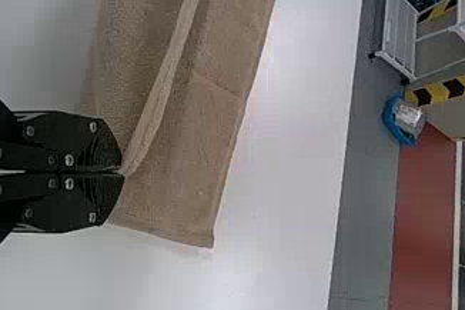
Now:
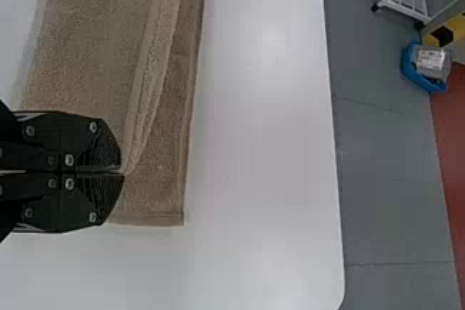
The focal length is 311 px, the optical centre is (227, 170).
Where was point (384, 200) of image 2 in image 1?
[342, 233]
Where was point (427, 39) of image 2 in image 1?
[409, 95]
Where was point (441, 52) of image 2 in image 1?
[418, 111]
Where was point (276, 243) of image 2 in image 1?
[279, 275]
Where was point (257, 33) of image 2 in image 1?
[298, 89]
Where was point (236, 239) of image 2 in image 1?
[250, 267]
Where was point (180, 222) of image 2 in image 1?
[210, 244]
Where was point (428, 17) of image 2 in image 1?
[414, 77]
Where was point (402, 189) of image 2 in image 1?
[360, 225]
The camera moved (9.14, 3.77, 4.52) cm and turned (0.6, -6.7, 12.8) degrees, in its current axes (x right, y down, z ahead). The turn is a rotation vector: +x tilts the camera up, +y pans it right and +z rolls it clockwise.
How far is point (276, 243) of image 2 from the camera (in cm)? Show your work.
In image 1: (279, 275)
Lens distortion: small
Without the rotation = (279, 275) rotated by (-0.6, 6.7, -12.8) degrees = (341, 263)
Shift in x = 341 - 276 = 65 px
Pixels from centre = 341 - 227 = 114 px
Depth = (focal length * move right - pixels from centre * move ahead) / shift = (311 * 9.14 - 114 * 4.52) / 65 = (2842.54 - 515.28) / 65 = 2327.26 / 65 = 35.8 cm
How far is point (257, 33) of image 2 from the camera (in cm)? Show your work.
In image 1: (298, 89)
Lens distortion: small
Without the rotation = (298, 89) rotated by (-0.6, 6.7, -12.8) degrees = (317, 72)
Shift in x = 317 - 257 = 60 px
Pixels from centre = 317 - 227 = 90 px
Depth = (focal length * move right - pixels from centre * move ahead) / shift = (311 * 9.14 - 90 * 4.52) / 60 = (2842.54 - 406.8) / 60 = 2435.74 / 60 = 40.6 cm
